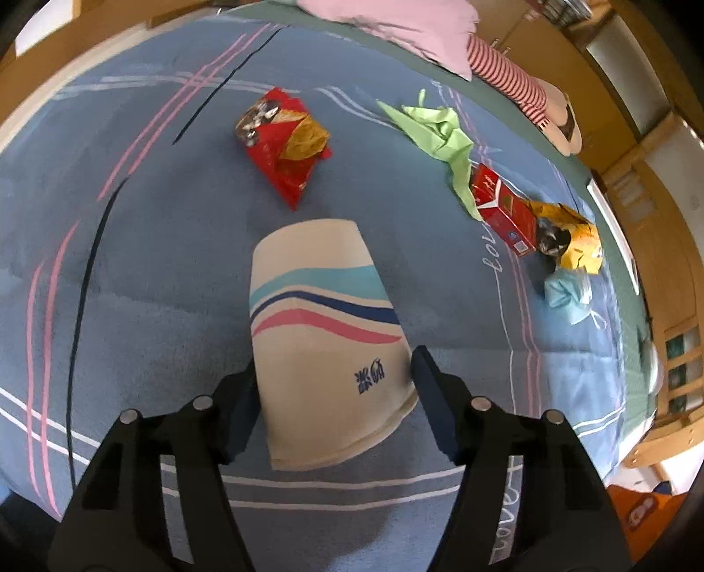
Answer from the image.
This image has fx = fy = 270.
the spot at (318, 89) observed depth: 22.5 centimetres
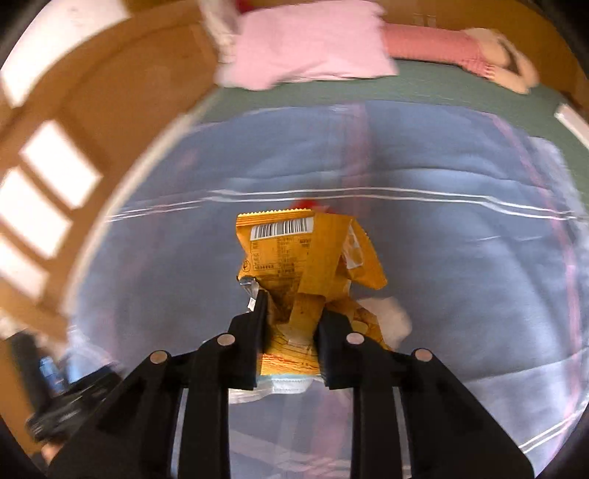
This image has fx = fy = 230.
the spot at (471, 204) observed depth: 20.6 centimetres
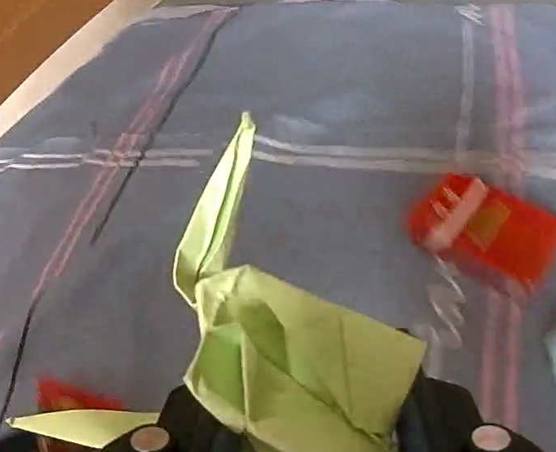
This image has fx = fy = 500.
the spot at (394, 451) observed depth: 9.2 centimetres
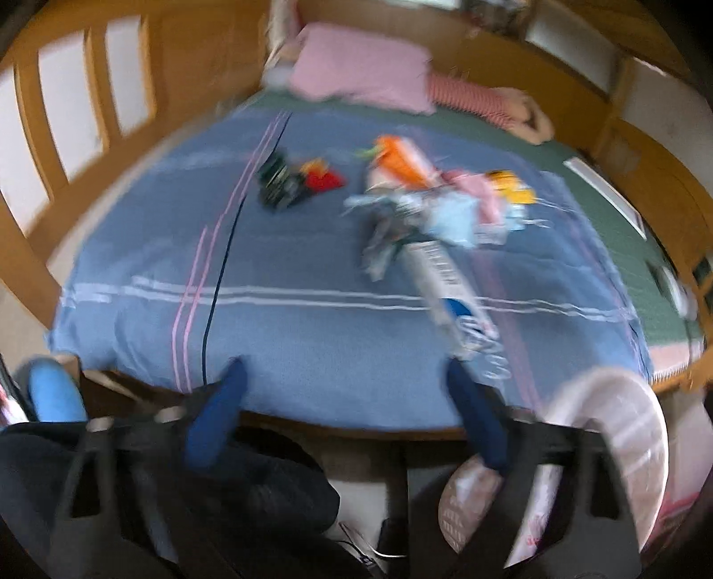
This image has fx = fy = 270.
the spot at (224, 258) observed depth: 29.7 centimetres
